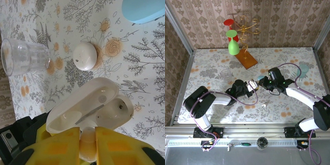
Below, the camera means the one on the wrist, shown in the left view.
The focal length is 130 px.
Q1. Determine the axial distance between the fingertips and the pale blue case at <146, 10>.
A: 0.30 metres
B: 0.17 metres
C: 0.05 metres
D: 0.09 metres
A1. D

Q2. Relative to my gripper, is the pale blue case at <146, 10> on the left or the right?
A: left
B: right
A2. B

